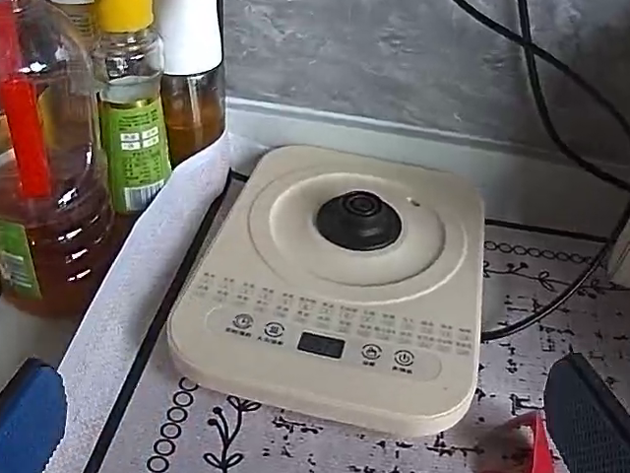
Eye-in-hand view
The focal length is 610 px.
Question: Can I get the width of the small cream appliance near (332, 299) (millimetres)? A rough figure will do.
Answer: 170 mm

Question: distance camera the small cream appliance near (332, 299)
Use millimetres. A rough figure will do.
Answer: 347 mm

